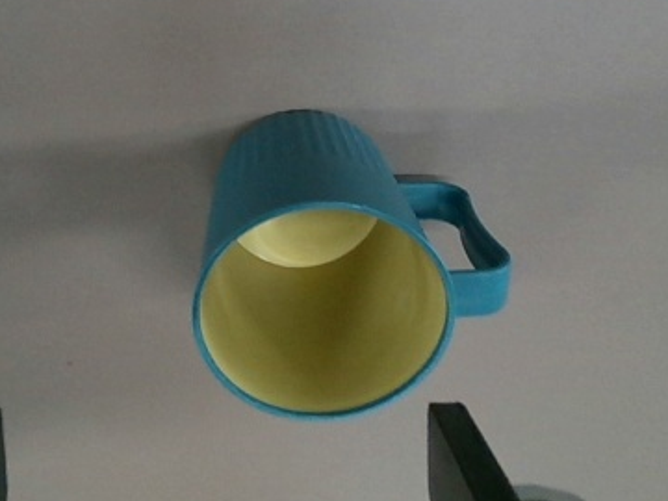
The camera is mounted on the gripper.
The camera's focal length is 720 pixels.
(1) How far ahead of the fingertips, along the gripper's axis, is the cup located at (327, 299)?
[A] 1 centimetre
[B] 6 centimetres
[C] 13 centimetres
[D] 3 centimetres
Solution: [C] 13 centimetres
(2) How much left-right adjustment before the fingers are lined up with the cup located at (327, 299)?
[A] left 4 centimetres
[B] right 4 centimetres
Solution: [B] right 4 centimetres
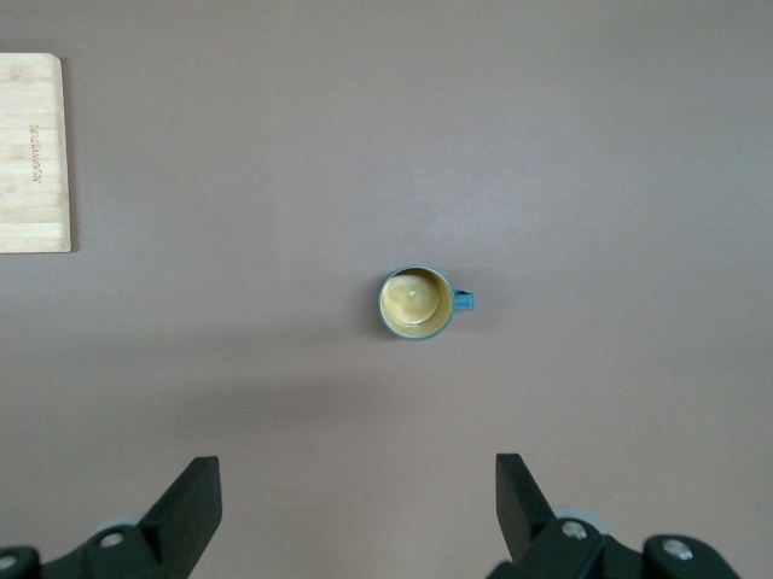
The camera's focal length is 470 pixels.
(3) How far ahead of the fingertips, along the gripper's axis, is the cup located at (419, 302)?
[A] 89 centimetres
[B] 373 centimetres
[C] 43 centimetres
[D] 182 centimetres
Solution: [C] 43 centimetres
(4) How much left-right adjustment before the fingers are lined up with the cup located at (419, 302)?
[A] right 5 centimetres
[B] left 5 centimetres
Solution: [A] right 5 centimetres
